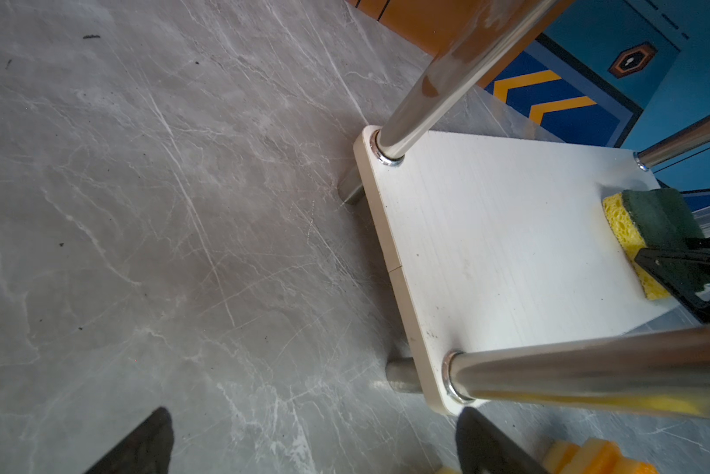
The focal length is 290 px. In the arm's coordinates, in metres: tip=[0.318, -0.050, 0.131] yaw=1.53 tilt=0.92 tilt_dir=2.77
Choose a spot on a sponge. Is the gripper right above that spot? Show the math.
Sponge: at (651, 217)
Spot straight below the gripper: (247, 404)
Offset right in the picture ≈ 0.401 m
Offset up in the picture ≈ 0.170 m
Picture right, in the arm's axes = (cos(yaw), sin(yaw)) = (cos(1.53), sin(1.53)) = (0.041, 0.999)
Picture up, in the arm's axes = (-sin(yaw), cos(yaw)) = (-0.999, 0.041)
Move = offset right × picture right + offset up × picture up = 0.401 × (0.041, 0.999) + 0.170 × (-0.999, 0.041) = (-0.153, 0.408) m
New position = tip + move = (0.318, -0.050) + (-0.153, 0.408) = (0.165, 0.358) m
Length of the move = √((-0.153)² + 0.408²) = 0.436 m
Lined up (within 0.02 m)? 0.436 ≥ 0.02, so no
